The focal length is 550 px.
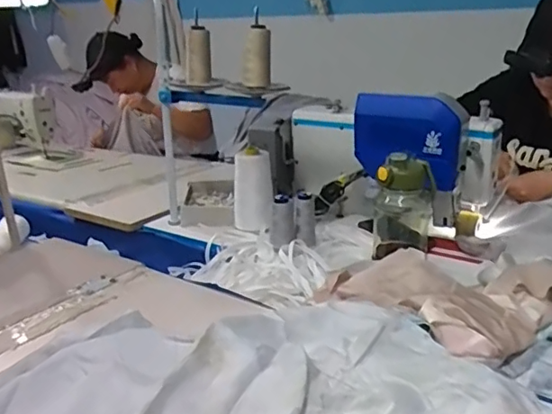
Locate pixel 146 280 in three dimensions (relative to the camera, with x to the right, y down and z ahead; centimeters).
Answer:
(-20.7, 11.7, 88.1)

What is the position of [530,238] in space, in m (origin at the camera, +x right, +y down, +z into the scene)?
(0.512, 0.062, 1.103)

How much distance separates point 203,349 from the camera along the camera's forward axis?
563 mm

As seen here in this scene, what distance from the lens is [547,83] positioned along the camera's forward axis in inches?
49.31

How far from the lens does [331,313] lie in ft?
2.324

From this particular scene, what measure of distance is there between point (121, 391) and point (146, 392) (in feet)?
0.082

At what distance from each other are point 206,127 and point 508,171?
1227 mm

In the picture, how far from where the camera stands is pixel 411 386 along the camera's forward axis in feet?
1.932

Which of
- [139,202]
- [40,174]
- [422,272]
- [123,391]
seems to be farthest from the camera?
[40,174]

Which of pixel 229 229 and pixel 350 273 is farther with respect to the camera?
pixel 229 229

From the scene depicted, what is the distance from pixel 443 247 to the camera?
1.091 meters

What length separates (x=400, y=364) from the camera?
2.055 feet

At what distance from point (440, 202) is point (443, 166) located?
0.078 meters

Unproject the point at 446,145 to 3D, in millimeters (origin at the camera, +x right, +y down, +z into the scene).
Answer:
(295, -107, 953)

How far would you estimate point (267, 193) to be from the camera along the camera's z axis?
1136mm

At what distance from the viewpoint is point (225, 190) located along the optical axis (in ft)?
4.366

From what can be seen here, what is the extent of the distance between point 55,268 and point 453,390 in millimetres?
689

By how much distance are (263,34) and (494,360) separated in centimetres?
64.5

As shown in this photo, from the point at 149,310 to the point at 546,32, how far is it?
99.0 cm

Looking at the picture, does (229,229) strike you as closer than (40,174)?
Yes

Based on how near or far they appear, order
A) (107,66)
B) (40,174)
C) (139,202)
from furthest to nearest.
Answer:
(107,66)
(40,174)
(139,202)

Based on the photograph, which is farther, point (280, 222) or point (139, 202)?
point (139, 202)

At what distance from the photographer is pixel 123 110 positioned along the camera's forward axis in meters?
2.027
